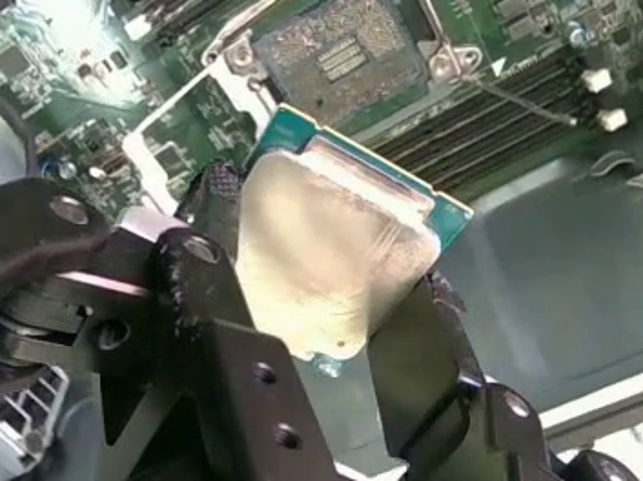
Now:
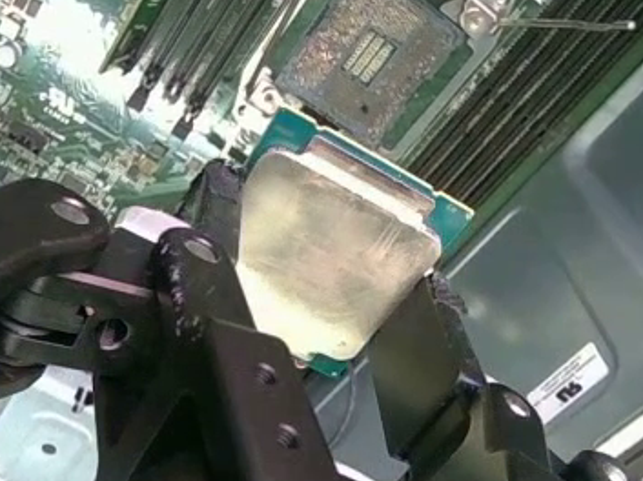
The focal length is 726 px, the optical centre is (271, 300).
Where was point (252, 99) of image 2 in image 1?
[225, 51]
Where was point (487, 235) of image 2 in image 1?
hidden
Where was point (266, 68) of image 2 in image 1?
[250, 29]
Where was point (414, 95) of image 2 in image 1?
[366, 109]
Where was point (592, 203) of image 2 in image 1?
[478, 258]
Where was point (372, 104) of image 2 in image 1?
[328, 102]
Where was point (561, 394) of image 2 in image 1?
hidden
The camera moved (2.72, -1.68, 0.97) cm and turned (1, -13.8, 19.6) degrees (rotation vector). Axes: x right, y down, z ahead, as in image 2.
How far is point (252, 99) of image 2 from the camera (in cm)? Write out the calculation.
Same point in image 1: (225, 51)
Lens distortion: small
Without the rotation = (225, 51) rotated by (-1, 13.8, -19.6) degrees = (318, 65)
Parallax in x = 318 - 252 = 66 px
Pixels from centre = 318 - 271 = 47 px
Depth = (focal length * move right - pixels from centre * move ahead) / parallax = (726 * 2.72 - 47 * 0.97) / 66 = (1974.72 - 45.59) / 66 = 1929.13 / 66 = 29.2 cm
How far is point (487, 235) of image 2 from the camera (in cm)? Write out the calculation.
Same point in image 1: hidden, so can't triangulate
Depth by eye ≈ 32.5 cm
